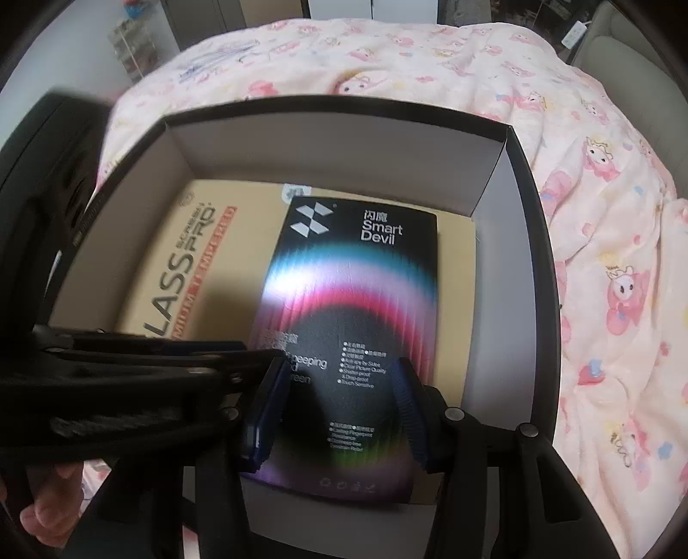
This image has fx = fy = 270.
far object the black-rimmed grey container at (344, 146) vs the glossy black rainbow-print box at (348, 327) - The black-rimmed grey container
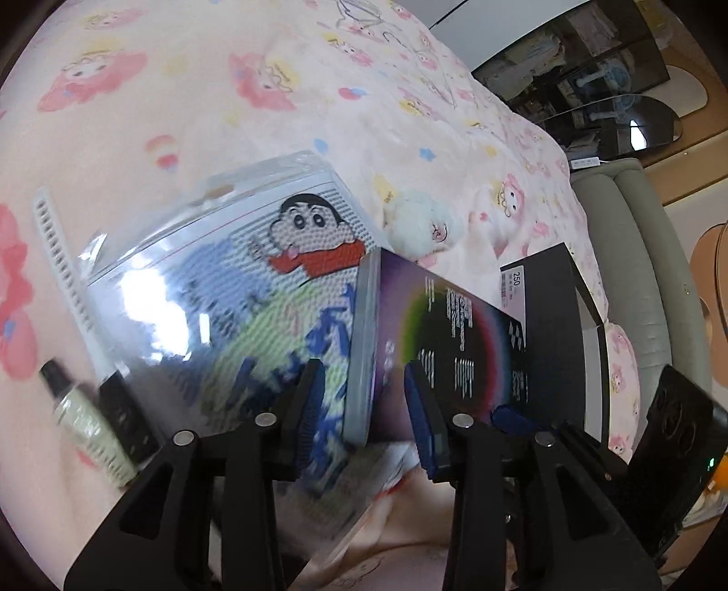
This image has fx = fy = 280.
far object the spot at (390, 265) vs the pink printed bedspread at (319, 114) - The pink printed bedspread at (319, 114)
